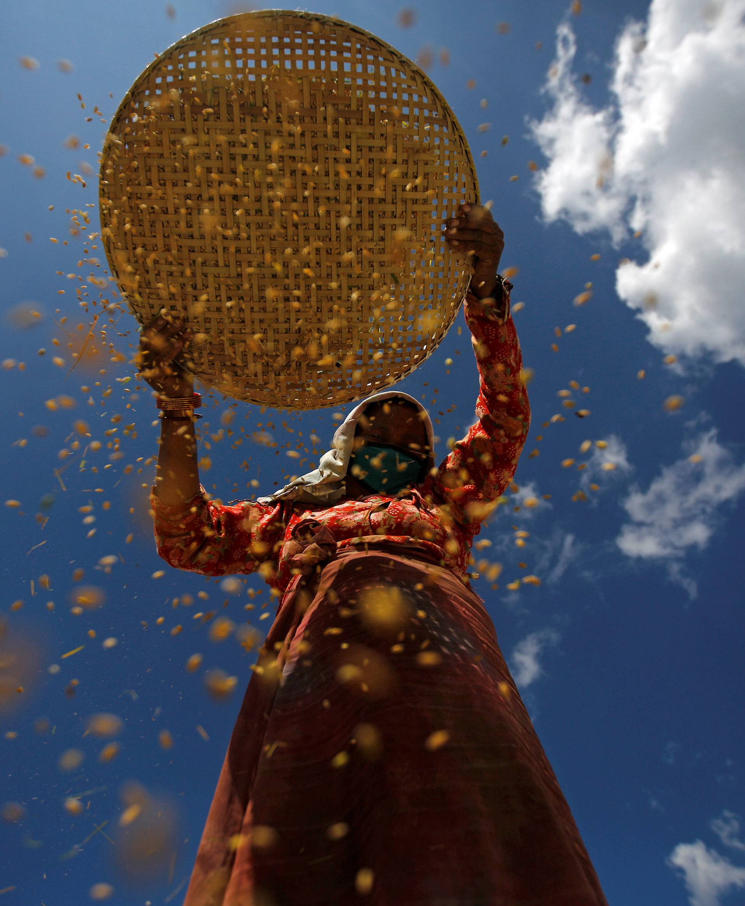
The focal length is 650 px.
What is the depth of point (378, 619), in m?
0.810
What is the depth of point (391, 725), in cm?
70.7
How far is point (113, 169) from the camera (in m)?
0.964
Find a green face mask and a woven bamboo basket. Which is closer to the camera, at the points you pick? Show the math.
Green face mask: at (385, 467), depth ≈ 121.1 cm
Woven bamboo basket: at (287, 205), depth ≈ 98.7 cm
Compare the depths: 98.7 < 121.1
Closer to the camera: woven bamboo basket
